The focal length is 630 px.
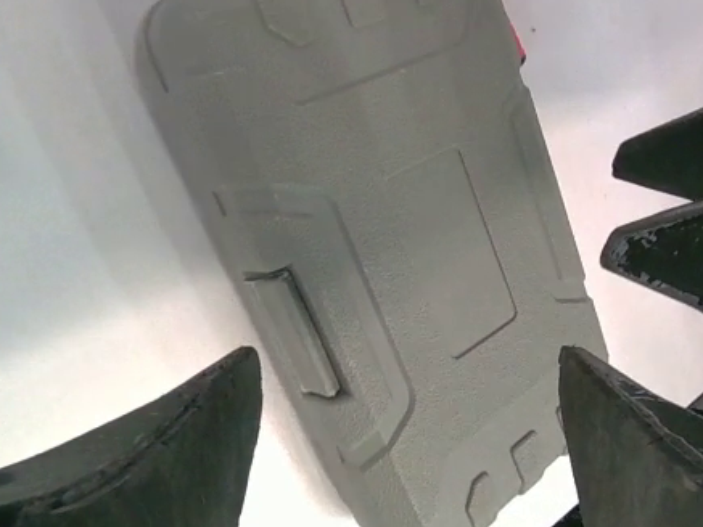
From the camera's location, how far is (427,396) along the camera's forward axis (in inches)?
7.93

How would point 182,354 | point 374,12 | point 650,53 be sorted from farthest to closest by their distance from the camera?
point 650,53 → point 182,354 → point 374,12

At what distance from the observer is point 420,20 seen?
20.0 centimetres

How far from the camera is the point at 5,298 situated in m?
0.188

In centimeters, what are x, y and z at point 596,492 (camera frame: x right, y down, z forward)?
(4.7, 4.4, 11.4)

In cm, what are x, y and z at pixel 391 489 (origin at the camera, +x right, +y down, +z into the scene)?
(1.3, 7.3, 19.9)

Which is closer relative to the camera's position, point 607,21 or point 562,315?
point 562,315

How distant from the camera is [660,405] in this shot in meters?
0.100

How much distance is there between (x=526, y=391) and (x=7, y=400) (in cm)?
16.7

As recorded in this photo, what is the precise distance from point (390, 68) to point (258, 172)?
55mm

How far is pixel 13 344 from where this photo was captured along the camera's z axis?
0.621 ft

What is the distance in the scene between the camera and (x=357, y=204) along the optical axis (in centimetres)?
18.8

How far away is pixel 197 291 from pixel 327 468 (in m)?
0.080

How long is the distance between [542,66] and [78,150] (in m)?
0.201

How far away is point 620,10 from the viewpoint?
1.025 feet

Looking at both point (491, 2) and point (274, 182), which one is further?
point (491, 2)

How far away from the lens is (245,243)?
182 millimetres

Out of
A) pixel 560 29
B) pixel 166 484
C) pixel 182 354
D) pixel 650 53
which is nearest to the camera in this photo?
pixel 166 484

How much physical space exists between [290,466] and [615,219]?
20.6cm

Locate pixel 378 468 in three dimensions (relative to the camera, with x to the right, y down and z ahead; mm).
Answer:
(9, 65, 196)

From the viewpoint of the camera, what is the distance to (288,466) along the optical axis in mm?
231

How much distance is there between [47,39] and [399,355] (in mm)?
139

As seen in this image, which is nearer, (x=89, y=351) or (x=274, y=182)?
(x=274, y=182)
